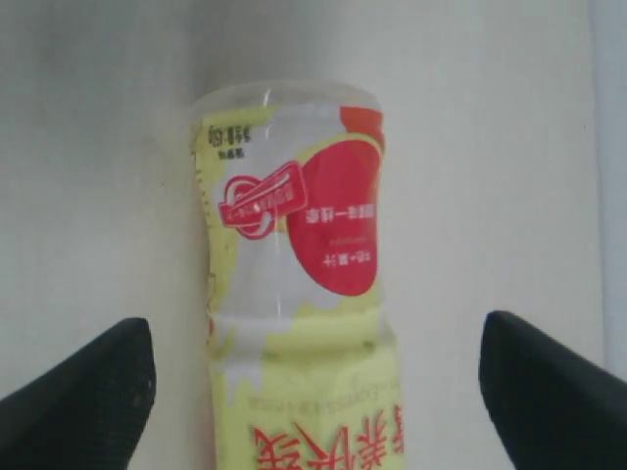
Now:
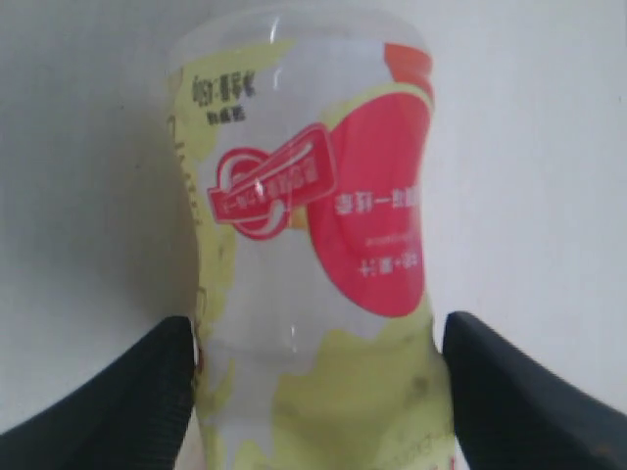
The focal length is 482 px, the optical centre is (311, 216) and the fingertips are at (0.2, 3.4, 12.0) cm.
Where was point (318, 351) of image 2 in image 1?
[294, 318]
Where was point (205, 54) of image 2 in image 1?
[218, 111]
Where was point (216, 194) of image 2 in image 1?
[223, 207]
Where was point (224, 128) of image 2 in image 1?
[230, 162]
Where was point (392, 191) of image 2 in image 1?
[348, 207]
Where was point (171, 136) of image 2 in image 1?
[193, 165]
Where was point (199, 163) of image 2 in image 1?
[212, 184]
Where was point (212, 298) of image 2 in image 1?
[219, 280]
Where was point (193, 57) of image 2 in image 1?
[210, 112]
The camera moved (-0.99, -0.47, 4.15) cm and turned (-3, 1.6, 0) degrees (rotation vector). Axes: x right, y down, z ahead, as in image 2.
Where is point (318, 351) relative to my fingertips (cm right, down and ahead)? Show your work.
In image 1: (294, 318)
Lens distortion: small
Without the rotation = (294, 318) rotated by (3, -1.6, 0) degrees = (281, 292)
Parallax in y = 292 - 351 = -59 px
Pixels from centre = 292 - 216 = 76 px
Depth = (focal length * move down - pixels from centre * move ahead) / parallax = (482 * (-0.47) - 76 * 4.15) / (-59) = (-226.54 - 315.4) / (-59) = -541.94 / (-59) = 9.2 cm
Right of the camera = (x - centre x) * depth / focal length = (318 - 311) * 9.2 / 482 = 0.1 cm
Down from the camera = (y - centre y) * depth / focal length = (351 - 216) * 9.2 / 482 = 2.6 cm
From the fingertips = (right, down, depth) - fingertips = (0.1, 2.6, 9.2) - (0.2, 3.4, 12.0) = (-0.1, -0.8, -2.8) cm
Is that point where the fingertips would close? maybe
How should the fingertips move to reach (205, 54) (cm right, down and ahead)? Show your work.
In image 1: (218, 111)
Lens distortion: small
Without the rotation = (218, 111) rotated by (3, -1.6, 0) degrees = (203, 84)
Parallax in y = 84 - 54 = 30 px
Pixels from centre = 84 - 216 = -132 px
Depth = (focal length * move down - pixels from centre * move ahead) / parallax = (482 * (-0.47) - (-132) * 4.15) / 30 = (-226.54 - (-547.8)) / 30 = 321.26 / 30 = 10.7 cm
Right of the camera = (x - centre x) * depth / focal length = (205 - 311) * 10.7 / 482 = -2.4 cm
Down from the camera = (y - centre y) * depth / focal length = (54 - 216) * 10.7 / 482 = -3.6 cm
From the fingertips = (right, down, depth) - fingertips = (-2.4, -3.6, 10.7) - (0.2, 3.4, 12.0) = (-2.6, -7.0, -1.3) cm
Is that point where the fingertips would close? no
